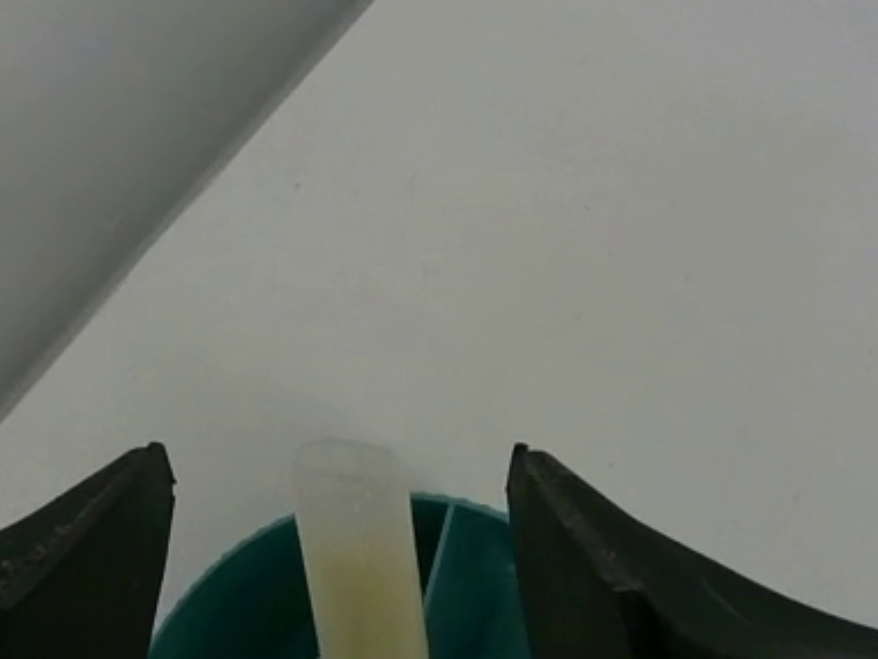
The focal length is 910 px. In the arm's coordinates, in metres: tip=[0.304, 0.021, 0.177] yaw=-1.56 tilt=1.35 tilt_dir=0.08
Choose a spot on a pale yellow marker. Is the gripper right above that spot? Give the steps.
Pale yellow marker: pixel (356, 528)
Where the gripper would land: (384, 518)
Error right in the image: about -0.004 m
Error up in the image: about -0.002 m
Image right, in the arm's axes = (cos(yaw), sin(yaw)) = (cos(-1.56), sin(-1.56)) = (0.011, -1.000)
Image up, in the arm's axes = (-sin(yaw), cos(yaw)) = (1.000, 0.011)
Move = error right * image right + error up * image up = -0.004 * (0.011, -1.000) + (-0.002) * (1.000, 0.011) = (-0.002, 0.004) m
Target = tip + move = (0.304, 0.021) + (-0.002, 0.004) = (0.302, 0.025) m
Distance to move = sqrt((-0.002)^2 + 0.004^2) = 0.004 m
Lined up (within 0.02 m)? 0.004 < 0.02, so yes
